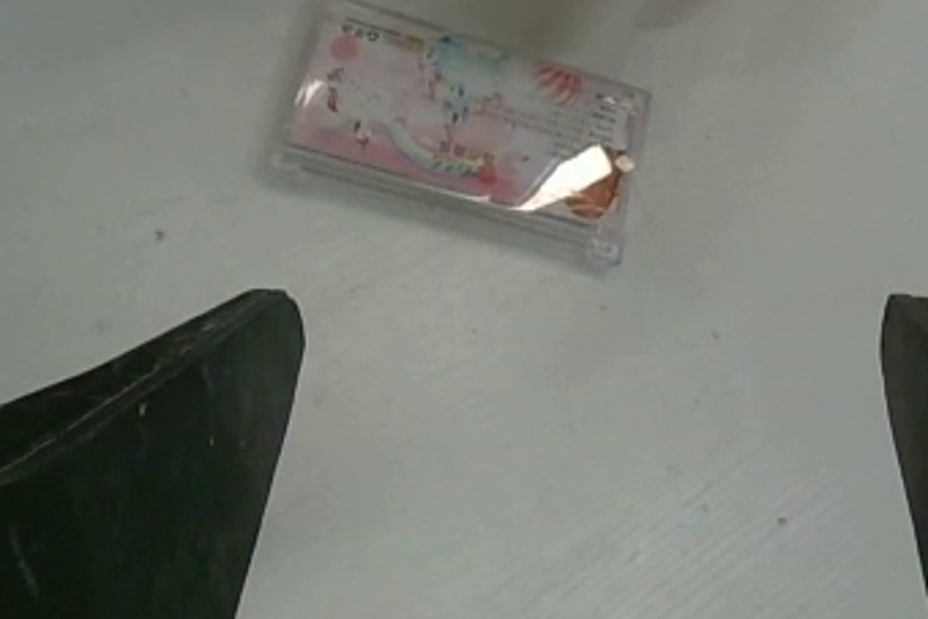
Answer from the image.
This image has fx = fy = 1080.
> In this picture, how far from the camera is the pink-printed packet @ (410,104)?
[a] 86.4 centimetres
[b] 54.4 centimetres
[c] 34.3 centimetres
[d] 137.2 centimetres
[c] 34.3 centimetres
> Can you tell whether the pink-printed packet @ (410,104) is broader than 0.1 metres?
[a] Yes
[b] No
[b] No
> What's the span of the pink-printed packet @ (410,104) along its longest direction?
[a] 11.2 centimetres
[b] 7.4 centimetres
[a] 11.2 centimetres
